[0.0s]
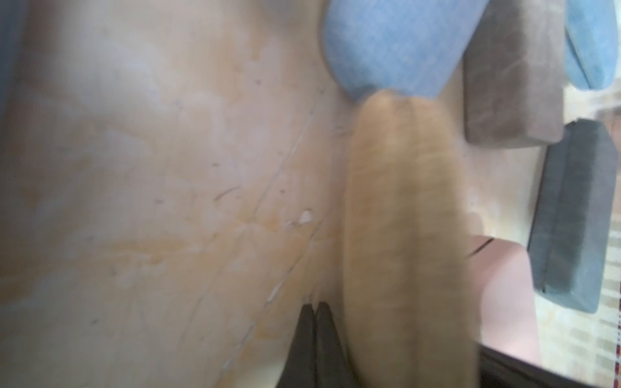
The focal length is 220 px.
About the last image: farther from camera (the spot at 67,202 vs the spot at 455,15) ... spot at 455,15
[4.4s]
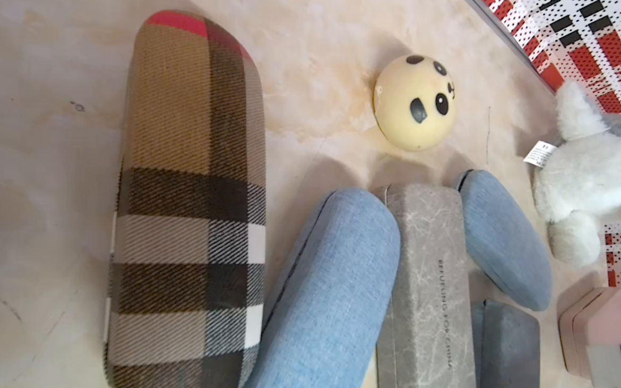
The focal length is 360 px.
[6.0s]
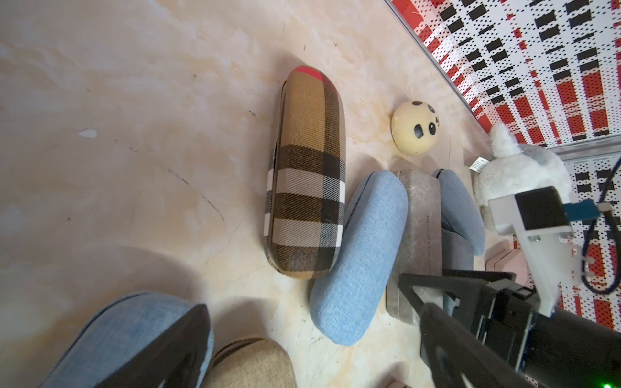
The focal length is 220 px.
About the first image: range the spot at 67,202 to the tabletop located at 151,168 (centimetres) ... 2
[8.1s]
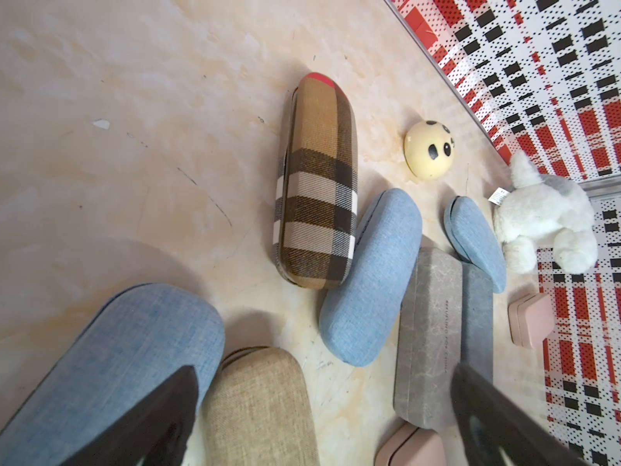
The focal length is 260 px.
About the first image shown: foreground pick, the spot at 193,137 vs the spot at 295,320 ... spot at 193,137
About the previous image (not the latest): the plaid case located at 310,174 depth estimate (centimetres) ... 16
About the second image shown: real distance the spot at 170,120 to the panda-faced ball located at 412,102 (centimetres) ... 17
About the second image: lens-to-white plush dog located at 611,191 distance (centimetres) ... 37
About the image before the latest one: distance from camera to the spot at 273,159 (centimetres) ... 17
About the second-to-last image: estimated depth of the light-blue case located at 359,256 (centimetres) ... 18
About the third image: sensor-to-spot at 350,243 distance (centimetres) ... 18
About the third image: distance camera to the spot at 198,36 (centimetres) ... 16
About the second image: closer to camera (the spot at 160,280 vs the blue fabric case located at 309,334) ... spot at 160,280
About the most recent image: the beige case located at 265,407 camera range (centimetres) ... 14
